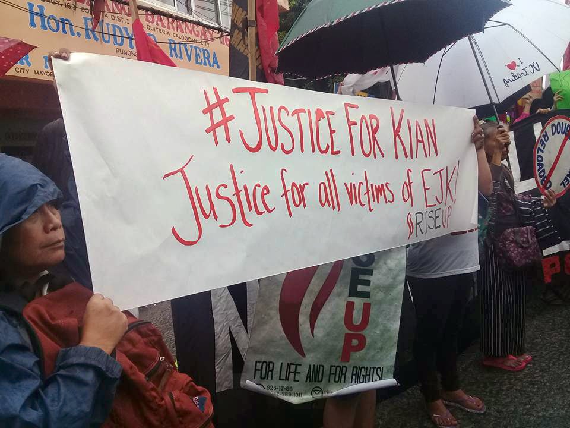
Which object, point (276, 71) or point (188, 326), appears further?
point (276, 71)

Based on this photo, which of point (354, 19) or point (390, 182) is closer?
point (390, 182)

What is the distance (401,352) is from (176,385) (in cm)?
183

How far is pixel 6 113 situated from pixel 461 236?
5.38 m

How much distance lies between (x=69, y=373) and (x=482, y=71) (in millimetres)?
3180

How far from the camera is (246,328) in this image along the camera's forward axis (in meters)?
1.91

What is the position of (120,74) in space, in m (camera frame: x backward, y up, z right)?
(-1.16, 0.36, -0.42)

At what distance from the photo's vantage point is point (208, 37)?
23.2 ft

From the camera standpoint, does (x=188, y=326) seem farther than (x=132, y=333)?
Yes

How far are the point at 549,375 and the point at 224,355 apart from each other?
2388 millimetres

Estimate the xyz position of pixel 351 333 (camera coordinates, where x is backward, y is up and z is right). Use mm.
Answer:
(-1834, -479, 269)

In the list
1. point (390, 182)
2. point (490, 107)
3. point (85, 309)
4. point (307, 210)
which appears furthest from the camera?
point (490, 107)

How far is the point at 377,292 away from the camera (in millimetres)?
1878

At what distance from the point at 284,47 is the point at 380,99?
0.75m

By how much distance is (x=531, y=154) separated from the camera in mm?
3889

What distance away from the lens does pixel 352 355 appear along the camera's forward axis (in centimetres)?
183

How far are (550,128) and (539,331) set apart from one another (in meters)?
1.66

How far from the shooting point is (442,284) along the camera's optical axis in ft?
7.97

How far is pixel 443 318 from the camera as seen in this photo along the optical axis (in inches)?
97.6

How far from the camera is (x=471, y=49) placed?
10.8ft

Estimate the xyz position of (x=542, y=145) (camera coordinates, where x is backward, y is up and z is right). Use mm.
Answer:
(-3740, 558, 2113)

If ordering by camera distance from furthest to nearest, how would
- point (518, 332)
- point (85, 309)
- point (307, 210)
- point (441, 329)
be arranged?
point (518, 332)
point (441, 329)
point (307, 210)
point (85, 309)

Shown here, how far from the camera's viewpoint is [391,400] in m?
2.89
